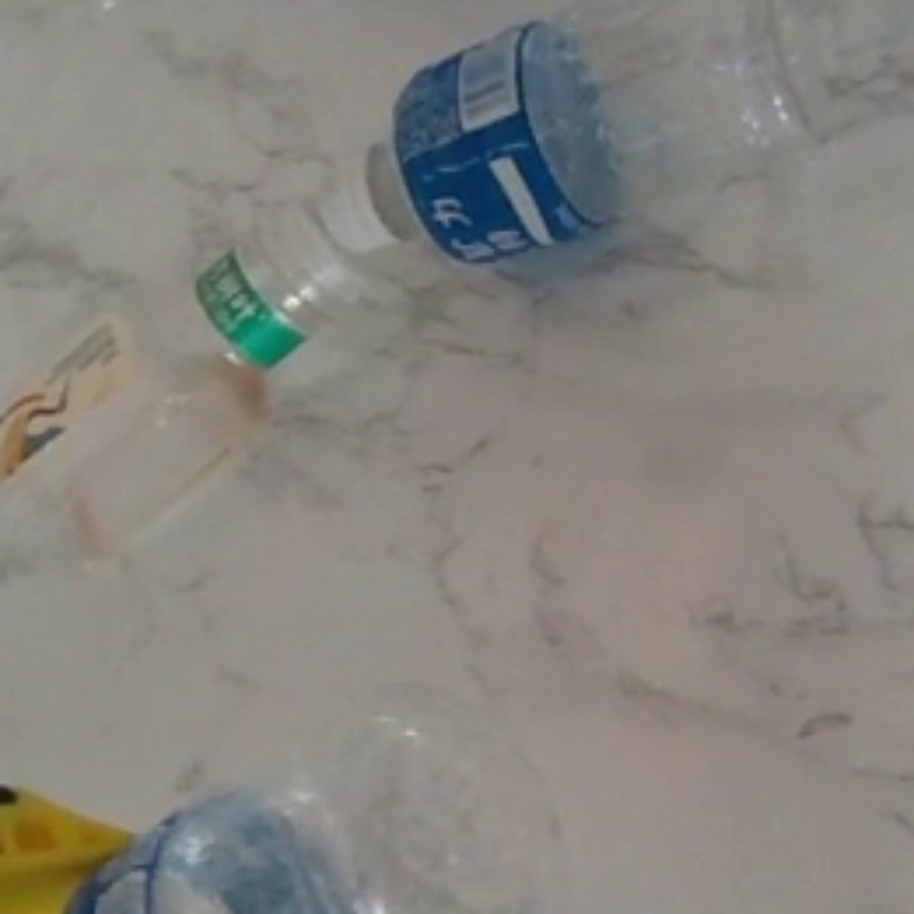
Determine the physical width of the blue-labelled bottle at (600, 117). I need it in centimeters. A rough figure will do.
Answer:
It measures about 7 centimeters.
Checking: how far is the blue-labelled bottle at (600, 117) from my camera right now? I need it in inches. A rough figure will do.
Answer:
That's 17 inches.
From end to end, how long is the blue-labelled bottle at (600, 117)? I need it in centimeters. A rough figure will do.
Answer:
Best guess, 17 centimeters.
